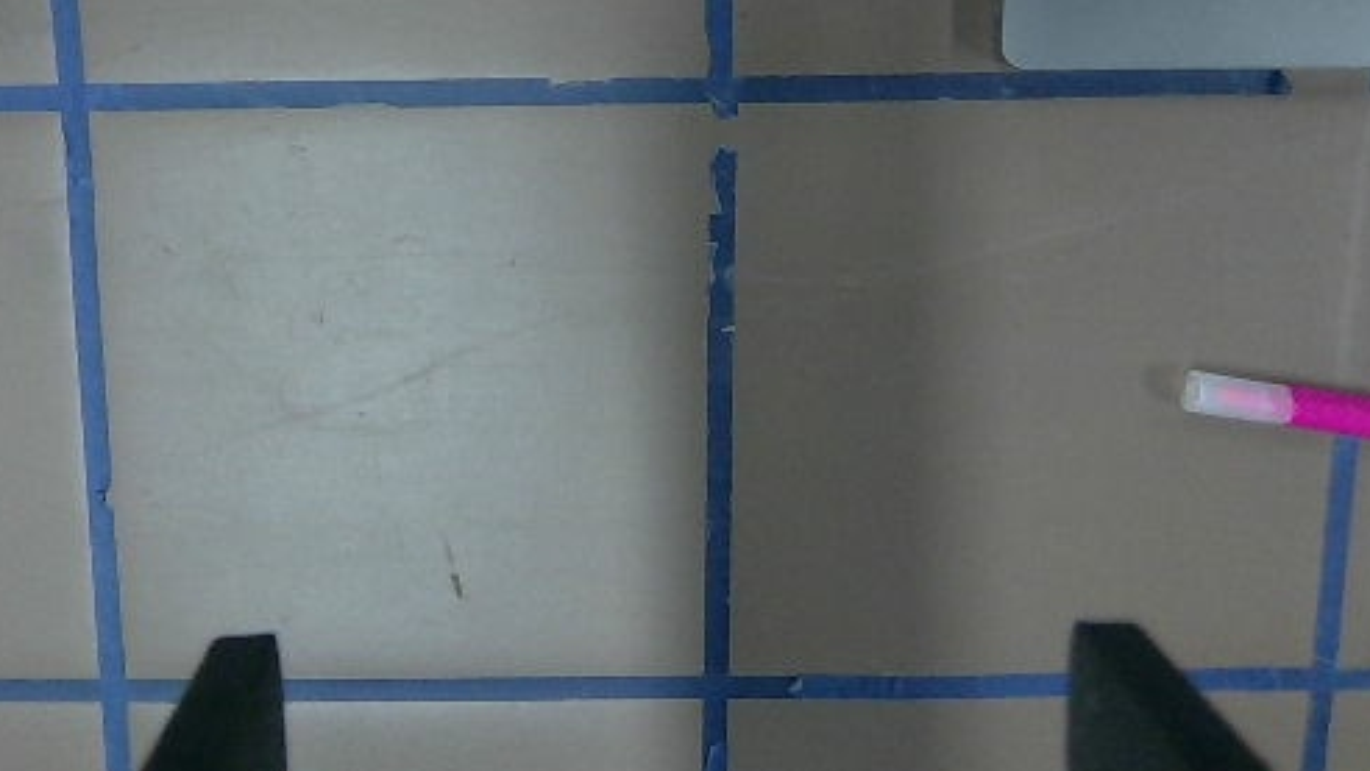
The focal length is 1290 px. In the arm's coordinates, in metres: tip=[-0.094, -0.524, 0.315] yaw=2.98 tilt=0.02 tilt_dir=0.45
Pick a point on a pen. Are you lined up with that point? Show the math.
Pen: at (1218, 396)
Spot straight below the gripper: (621, 237)
Gap right in the image ≈ 0.223 m
Gap up in the image ≈ -0.064 m
Image right, in the arm's axes = (cos(yaw), sin(yaw)) = (cos(2.98), sin(2.98)) = (-0.987, 0.161)
Image up, in the arm's axes = (-sin(yaw), cos(yaw)) = (-0.161, -0.987)
Move = gap right · image right + gap up · image up = 0.223 · (-0.987, 0.161) + (-0.064) · (-0.161, -0.987) = (-0.210, 0.099) m
Target = tip + move = (-0.094, -0.524) + (-0.210, 0.099) = (-0.304, -0.425) m
Distance to move = √((-0.210)² + 0.099²) = 0.232 m
Lined up (within 0.02 m)? 0.232 ≥ 0.02, so no
